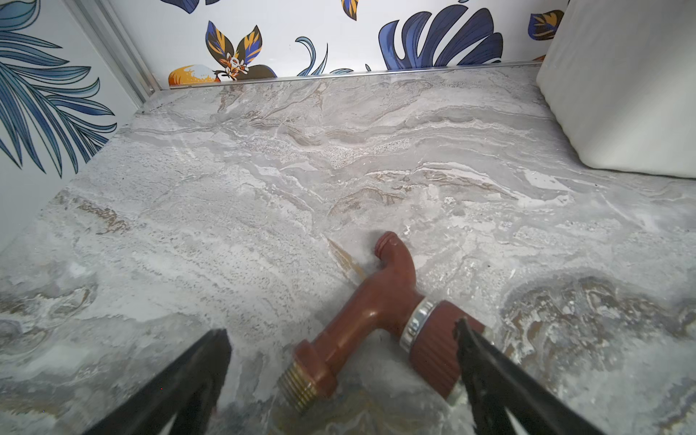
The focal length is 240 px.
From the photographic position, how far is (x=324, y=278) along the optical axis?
0.174 m

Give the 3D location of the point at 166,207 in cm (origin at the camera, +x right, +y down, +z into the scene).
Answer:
(-16.6, 0.2, 23.1)

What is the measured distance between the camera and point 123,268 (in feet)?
0.628

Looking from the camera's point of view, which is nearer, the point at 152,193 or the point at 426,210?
the point at 426,210

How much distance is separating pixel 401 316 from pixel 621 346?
0.128 metres

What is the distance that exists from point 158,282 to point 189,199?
8.2 centimetres

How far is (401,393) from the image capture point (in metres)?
0.131

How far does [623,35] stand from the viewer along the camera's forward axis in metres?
0.181

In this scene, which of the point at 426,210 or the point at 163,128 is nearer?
the point at 426,210

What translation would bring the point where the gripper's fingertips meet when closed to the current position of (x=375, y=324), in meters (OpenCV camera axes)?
(0.018, 0.012, 0.042)

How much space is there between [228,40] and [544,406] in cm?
46.7

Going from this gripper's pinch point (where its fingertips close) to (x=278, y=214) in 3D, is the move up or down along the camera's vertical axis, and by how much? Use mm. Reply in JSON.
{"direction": "up", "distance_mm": 43}

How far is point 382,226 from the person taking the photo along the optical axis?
19.9 cm

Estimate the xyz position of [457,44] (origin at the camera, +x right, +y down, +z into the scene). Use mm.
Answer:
(175, -230, 370)

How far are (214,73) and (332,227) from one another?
0.355 m

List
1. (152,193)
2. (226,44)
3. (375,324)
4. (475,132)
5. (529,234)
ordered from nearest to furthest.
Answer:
(375,324)
(529,234)
(152,193)
(475,132)
(226,44)

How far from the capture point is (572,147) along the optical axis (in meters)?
0.245

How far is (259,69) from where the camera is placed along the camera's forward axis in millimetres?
394

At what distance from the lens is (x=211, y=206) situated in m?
0.227

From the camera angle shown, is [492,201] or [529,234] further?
[492,201]

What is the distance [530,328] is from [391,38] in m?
0.376

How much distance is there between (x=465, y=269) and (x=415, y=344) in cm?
7.3

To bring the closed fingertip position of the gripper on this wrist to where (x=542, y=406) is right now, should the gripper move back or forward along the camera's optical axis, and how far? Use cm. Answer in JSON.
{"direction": "back", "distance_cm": 3.7}

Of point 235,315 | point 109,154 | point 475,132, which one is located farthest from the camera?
point 109,154

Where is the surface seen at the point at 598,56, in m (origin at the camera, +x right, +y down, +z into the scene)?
(0.218, -0.119, 0.206)

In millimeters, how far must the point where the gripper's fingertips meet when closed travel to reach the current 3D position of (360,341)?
46

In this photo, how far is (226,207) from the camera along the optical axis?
0.224m
